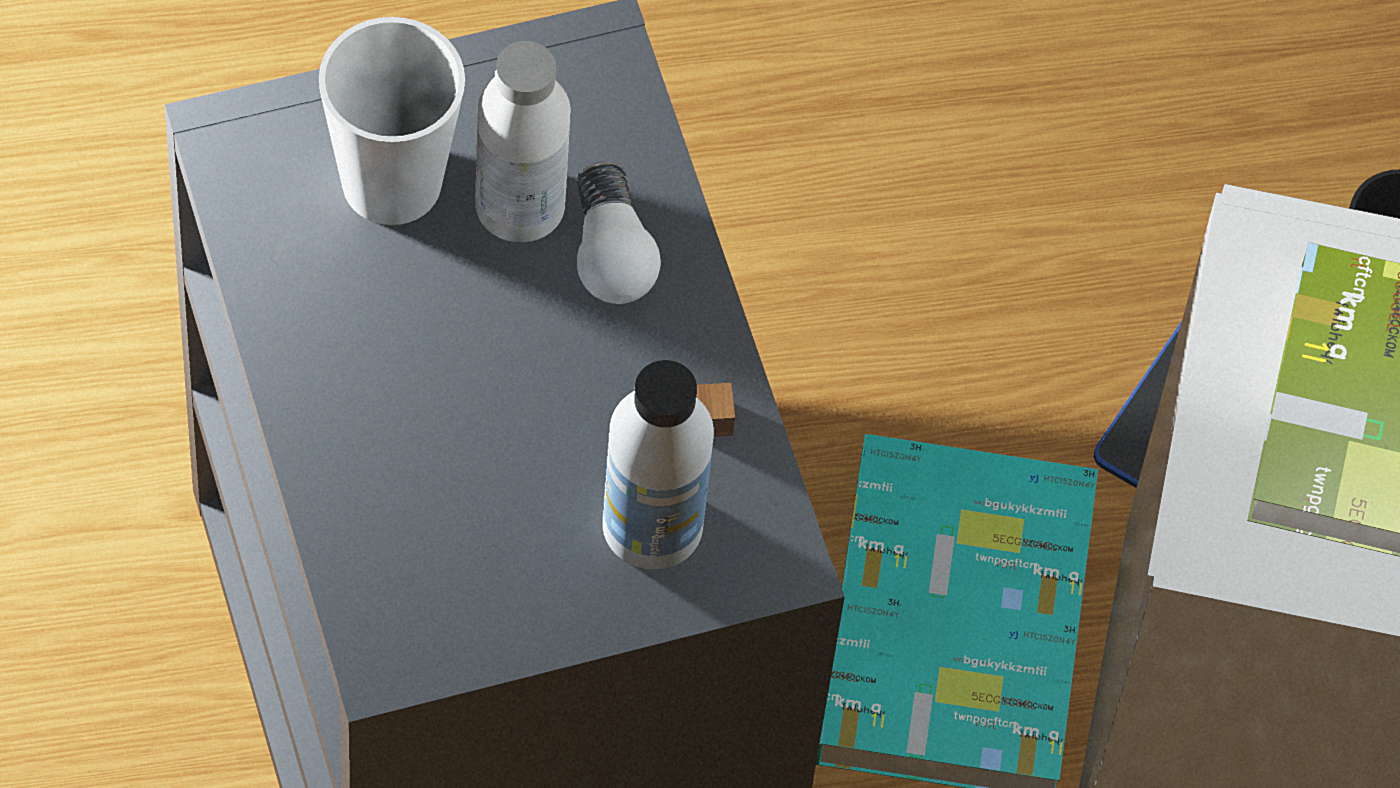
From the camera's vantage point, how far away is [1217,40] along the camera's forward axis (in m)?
3.368

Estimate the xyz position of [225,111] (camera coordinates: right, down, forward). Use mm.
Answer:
(-248, -148, 2788)

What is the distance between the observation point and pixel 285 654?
2957 millimetres

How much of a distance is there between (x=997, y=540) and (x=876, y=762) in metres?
0.156

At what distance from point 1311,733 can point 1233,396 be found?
0.641 ft

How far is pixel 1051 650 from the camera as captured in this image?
3.126 meters

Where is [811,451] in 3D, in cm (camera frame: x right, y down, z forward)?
(6.7, 3.5, 321.5)

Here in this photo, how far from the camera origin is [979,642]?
3126 millimetres

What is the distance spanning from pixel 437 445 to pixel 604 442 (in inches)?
3.34

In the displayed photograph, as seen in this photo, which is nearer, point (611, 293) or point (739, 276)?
point (611, 293)

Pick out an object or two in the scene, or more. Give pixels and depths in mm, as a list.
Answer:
- cup [391,115]: 2763 mm
- book [958,616]: 3133 mm

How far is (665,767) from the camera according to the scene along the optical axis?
279.7 cm

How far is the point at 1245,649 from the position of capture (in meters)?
2.786

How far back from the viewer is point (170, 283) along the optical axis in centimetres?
324.7

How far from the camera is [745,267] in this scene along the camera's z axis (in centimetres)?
327.2

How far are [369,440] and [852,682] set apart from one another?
0.503m

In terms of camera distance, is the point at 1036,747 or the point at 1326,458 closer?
the point at 1326,458
